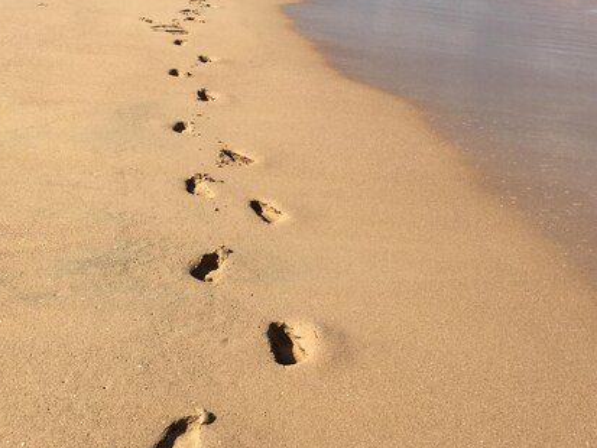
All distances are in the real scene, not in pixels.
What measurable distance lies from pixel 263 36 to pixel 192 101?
264 centimetres

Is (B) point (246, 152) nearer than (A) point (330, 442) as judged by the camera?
No

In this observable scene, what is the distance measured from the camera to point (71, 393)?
1870mm

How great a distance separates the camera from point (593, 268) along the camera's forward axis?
9.37ft

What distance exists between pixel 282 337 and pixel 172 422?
1.85 feet

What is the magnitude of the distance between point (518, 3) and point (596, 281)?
857 centimetres

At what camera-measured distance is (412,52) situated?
258 inches

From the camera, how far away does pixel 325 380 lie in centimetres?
206

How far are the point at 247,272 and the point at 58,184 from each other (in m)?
1.11

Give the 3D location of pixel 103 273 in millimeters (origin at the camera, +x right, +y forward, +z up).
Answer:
(-735, 2439, -187)

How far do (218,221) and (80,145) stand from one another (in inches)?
42.7

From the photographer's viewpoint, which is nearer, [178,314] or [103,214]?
[178,314]

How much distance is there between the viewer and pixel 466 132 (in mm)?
4399

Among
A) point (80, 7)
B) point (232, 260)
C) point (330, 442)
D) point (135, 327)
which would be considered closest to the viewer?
point (330, 442)

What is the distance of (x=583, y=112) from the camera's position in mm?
4848

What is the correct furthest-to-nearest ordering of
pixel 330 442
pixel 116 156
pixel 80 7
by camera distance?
1. pixel 80 7
2. pixel 116 156
3. pixel 330 442

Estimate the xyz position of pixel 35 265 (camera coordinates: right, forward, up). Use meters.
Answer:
(-1.00, 2.44, -0.16)

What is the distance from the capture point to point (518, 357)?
2254 mm

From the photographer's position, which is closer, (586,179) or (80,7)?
(586,179)

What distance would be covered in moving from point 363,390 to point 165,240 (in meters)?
1.09

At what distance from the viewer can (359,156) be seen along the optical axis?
390 cm

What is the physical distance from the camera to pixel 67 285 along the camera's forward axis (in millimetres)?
2349

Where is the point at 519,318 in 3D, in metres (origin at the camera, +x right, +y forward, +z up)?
(0.82, 2.49, -0.35)
